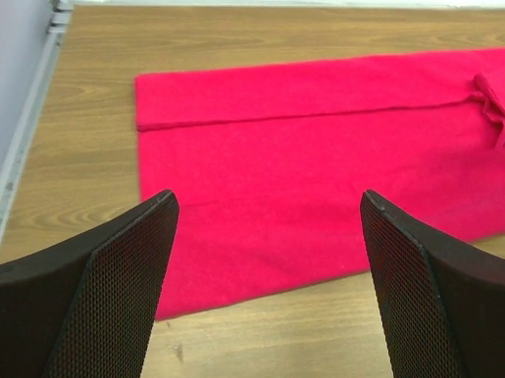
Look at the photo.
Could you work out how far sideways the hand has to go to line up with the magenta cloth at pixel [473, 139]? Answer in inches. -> Right by 9.1 in
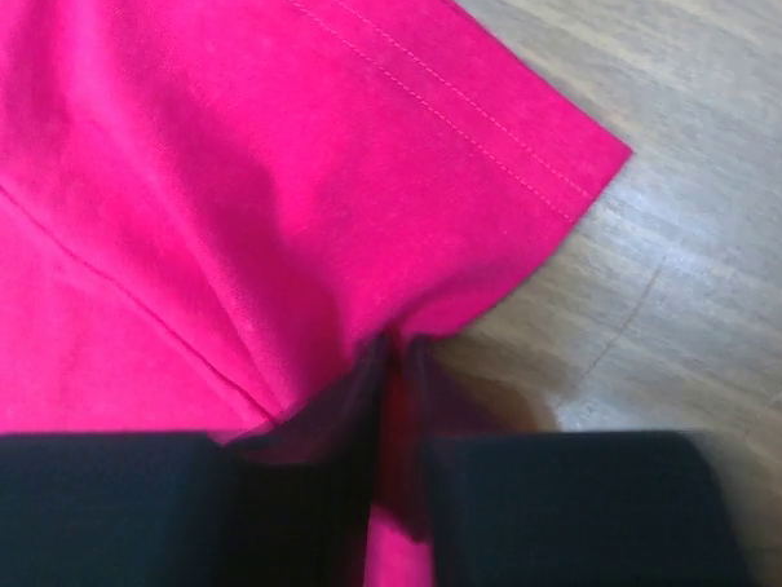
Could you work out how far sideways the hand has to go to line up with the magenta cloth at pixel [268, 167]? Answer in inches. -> Left by 1.4 in
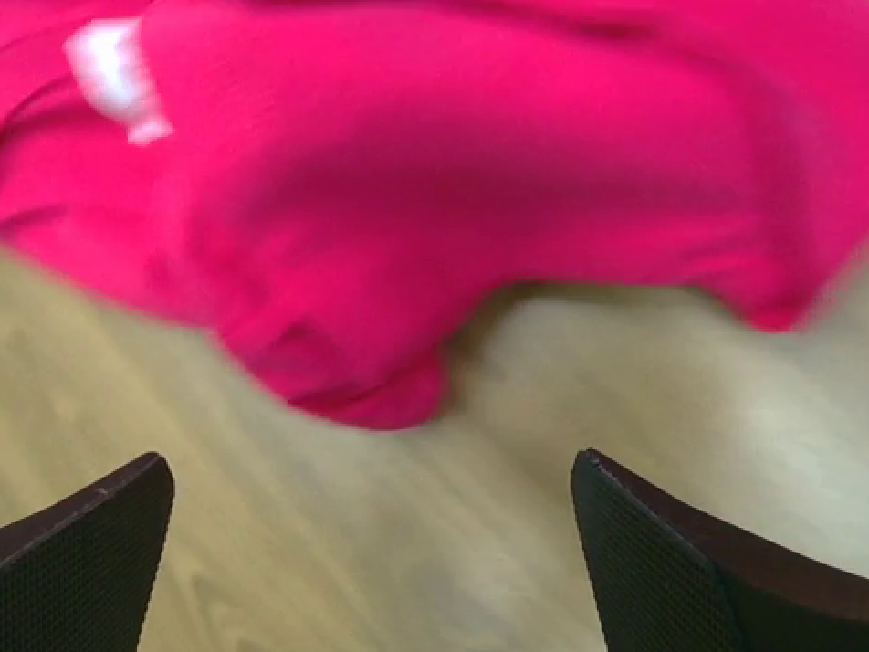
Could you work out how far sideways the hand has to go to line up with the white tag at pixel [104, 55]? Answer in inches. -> Left by 3.1 in
